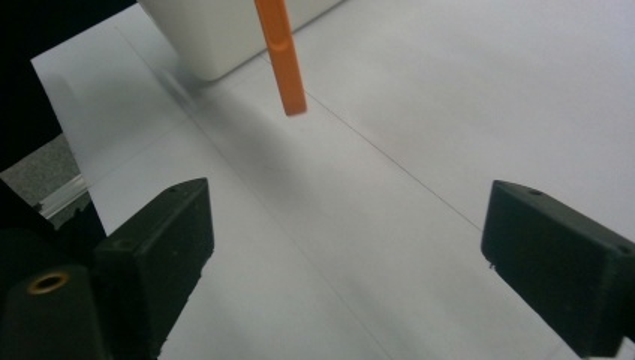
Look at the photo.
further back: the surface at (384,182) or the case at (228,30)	case at (228,30)
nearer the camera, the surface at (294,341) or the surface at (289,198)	surface at (294,341)
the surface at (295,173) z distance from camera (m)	0.25
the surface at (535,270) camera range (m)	0.08
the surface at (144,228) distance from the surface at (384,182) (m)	0.18
